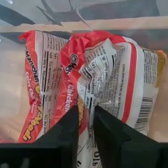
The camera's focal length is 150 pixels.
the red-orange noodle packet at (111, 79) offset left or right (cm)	right by 1.7
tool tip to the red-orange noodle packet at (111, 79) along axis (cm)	0.6
